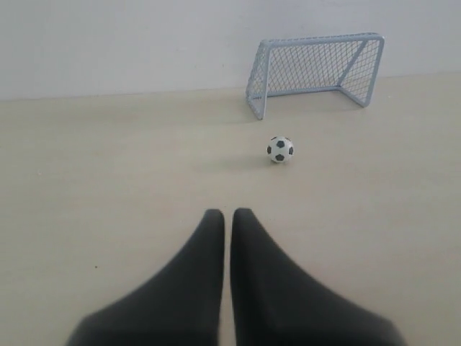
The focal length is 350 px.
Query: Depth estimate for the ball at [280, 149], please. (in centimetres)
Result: Approximately 47.6 centimetres.
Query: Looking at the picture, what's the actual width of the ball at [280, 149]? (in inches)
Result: Approximately 1.5 inches.
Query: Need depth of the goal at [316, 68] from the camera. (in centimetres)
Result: Approximately 67.2 centimetres.
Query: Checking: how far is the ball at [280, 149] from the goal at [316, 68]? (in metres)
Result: Approximately 0.269 metres.
